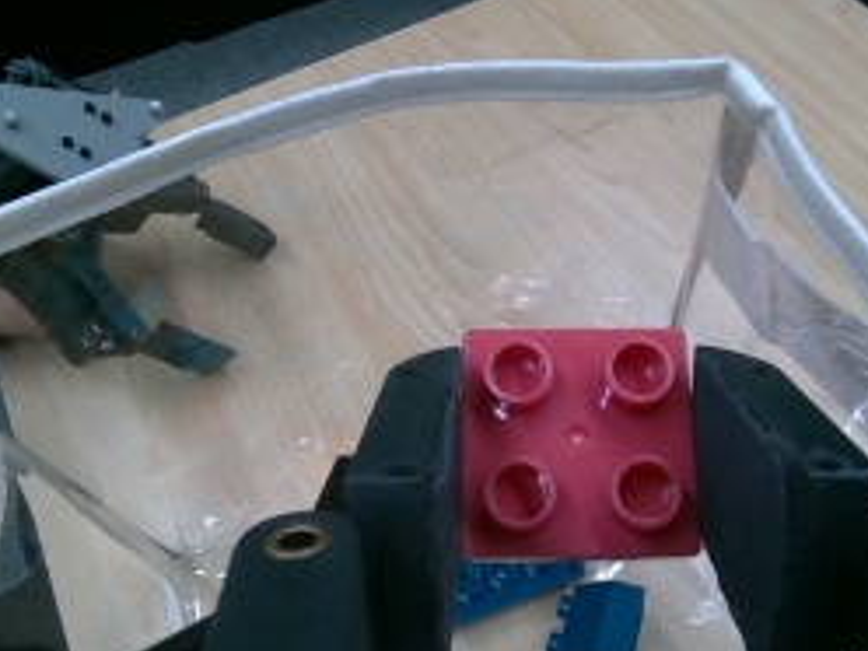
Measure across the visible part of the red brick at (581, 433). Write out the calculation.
Physical size ~ 3.2 cm
Edges: (581, 330), (581, 558)
Size in the image = 558 - 330 = 228 px
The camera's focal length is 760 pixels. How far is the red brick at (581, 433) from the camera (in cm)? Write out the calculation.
Distance from the camera = focal length * physical size / size in the image = 760 * 3.2 / 228 = 10.7 cm
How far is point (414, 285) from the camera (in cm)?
41.6
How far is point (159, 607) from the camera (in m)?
0.33
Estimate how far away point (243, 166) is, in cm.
47.0
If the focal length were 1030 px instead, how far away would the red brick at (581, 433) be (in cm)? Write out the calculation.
Distance from the camera = focal length * physical size / size in the image = 1030 * 3.2 / 228 = 14.5 cm
